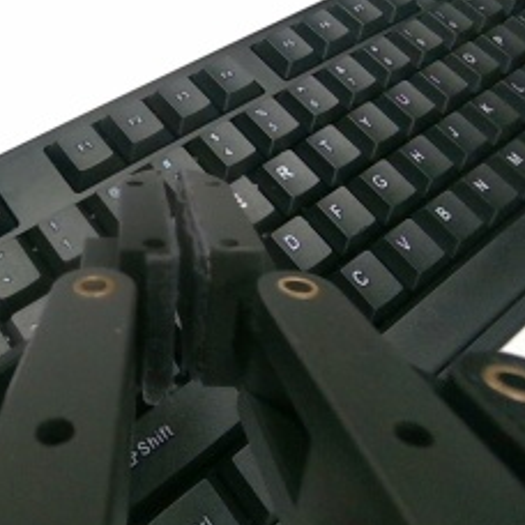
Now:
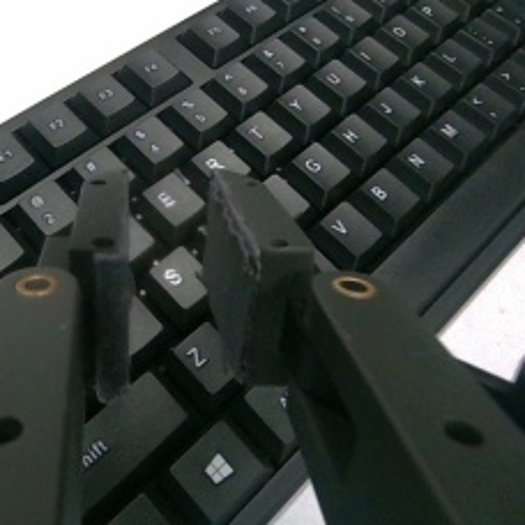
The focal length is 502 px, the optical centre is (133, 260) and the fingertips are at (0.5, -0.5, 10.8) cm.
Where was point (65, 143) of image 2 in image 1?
[143, 139]
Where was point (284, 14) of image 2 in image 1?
[356, 33]
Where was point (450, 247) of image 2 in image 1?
[510, 272]
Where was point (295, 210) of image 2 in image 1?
[361, 224]
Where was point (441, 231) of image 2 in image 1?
[503, 255]
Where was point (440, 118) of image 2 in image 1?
[507, 146]
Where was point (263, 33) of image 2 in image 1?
[336, 49]
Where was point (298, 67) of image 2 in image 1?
[368, 85]
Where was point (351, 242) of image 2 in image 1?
[414, 259]
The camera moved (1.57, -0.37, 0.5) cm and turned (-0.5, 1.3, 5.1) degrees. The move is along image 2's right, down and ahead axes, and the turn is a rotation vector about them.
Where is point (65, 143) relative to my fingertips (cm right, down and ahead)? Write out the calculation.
Same point in image 1: (143, 139)
Lens distortion: small
Without the rotation = (143, 139) rotated by (0.5, -1.3, -5.1) degrees = (121, 134)
Disparity in x = 121 − 65 = 56 px
Pixels from centre = 121 − 133 = -12 px
Depth = (focal length × move right − pixels from centre × move ahead) ÷ disparity = (502 × 1.57 − (-12) × 0.5) ÷ 56 = (788.14 − (-6)) ÷ 56 = 794.14 ÷ 56 = 14.2 cm
Right of the camera = (x − centre x) × depth ÷ focal length = (65 − 133) × 14.2 ÷ 502 = -1.9 cm
Down from the camera = (y − centre y) × depth ÷ focal length = (143 − 260) × 14.2 ÷ 502 = -3.3 cm
Offset = (right, down, depth) − fingertips = (-1.9, -3.3, 14.2) − (0.5, -0.5, 10.8) = (-2.4, -2.8, 3.4) cm
Between the fingers? no
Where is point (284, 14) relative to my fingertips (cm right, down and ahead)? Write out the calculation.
Same point in image 1: (356, 33)
Lens distortion: small
Without the rotation = (356, 33) rotated by (0.5, -1.3, -5.1) degrees = (322, 11)
Disparity in x = 322 − 284 = 38 px
Pixels from centre = 322 − 133 = 189 px
Depth = (focal length × move right − pixels from centre × move ahead) ÷ disparity = (502 × 1.57 − 189 × 0.5) ÷ 38 = (788.14 − 94.5) ÷ 38 = 693.64 ÷ 38 = 18.3 cm
Right of the camera = (x − centre x) × depth ÷ focal length = (284 − 133) × 18.3 ÷ 502 = 5.5 cm
Down from the camera = (y − centre y) × depth ÷ focal length = (14 − 260) × 18.3 ÷ 502 = -9.0 cm
Offset = (right, down, depth) − fingertips = (5.5, -9.0, 18.3) − (0.5, -0.5, 10.8) = (5.0, -8.5, 7.5) cm
Between the fingers? no
